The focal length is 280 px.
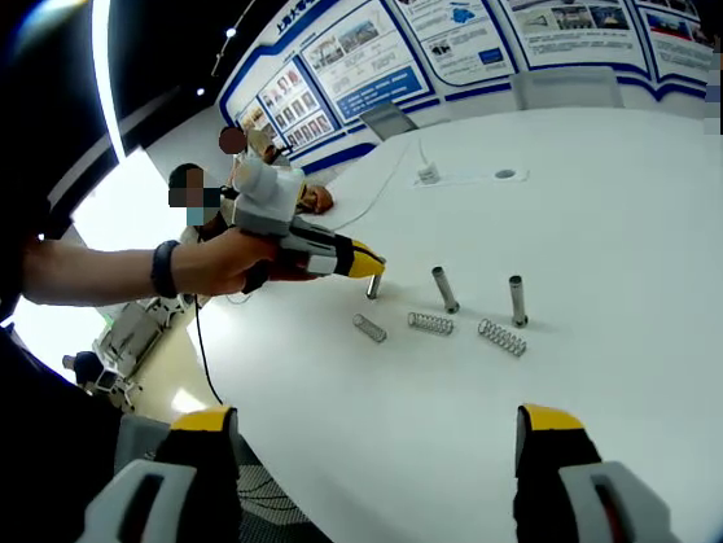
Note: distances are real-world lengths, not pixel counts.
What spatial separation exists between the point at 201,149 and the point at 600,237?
507.5 cm

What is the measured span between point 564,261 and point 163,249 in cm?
43.5

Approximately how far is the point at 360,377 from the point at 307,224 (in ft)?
0.624

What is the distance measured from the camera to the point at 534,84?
2.134ft

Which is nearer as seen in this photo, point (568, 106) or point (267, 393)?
point (267, 393)

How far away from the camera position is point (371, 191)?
0.701m

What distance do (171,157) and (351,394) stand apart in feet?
16.071

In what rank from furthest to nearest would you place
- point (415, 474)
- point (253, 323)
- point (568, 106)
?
point (568, 106)
point (253, 323)
point (415, 474)

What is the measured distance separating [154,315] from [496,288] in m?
4.404

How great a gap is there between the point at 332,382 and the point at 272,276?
0.138 meters

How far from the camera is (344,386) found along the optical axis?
27.4cm

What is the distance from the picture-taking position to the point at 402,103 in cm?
212.5

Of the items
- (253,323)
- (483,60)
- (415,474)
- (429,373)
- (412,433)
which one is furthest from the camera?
(483,60)

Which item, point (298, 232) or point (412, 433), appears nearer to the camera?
point (412, 433)

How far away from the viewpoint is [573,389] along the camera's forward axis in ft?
0.496

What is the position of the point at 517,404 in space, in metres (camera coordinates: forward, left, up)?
(0.171, -0.122, -0.105)

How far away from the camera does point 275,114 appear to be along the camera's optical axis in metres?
3.130

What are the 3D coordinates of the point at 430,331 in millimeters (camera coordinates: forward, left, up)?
(275, -72, -62)

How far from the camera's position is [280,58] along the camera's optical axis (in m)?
2.352

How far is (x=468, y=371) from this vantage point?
0.219 meters

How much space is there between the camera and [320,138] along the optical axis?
9.941ft

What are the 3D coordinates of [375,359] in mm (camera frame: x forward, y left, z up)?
(283, -14, -95)

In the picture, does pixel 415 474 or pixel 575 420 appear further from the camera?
pixel 415 474
